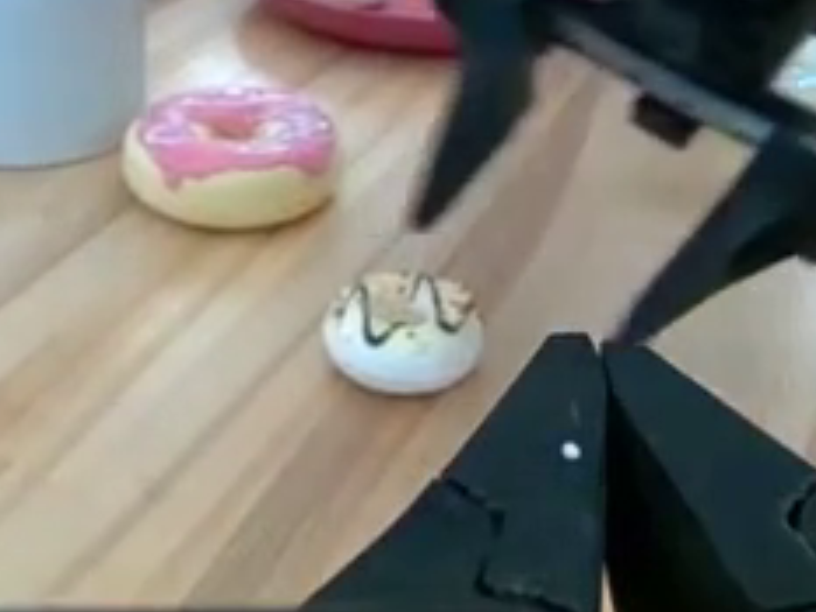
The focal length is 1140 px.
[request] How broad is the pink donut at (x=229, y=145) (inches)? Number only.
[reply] 3.0
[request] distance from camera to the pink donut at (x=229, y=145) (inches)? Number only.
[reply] 16.5
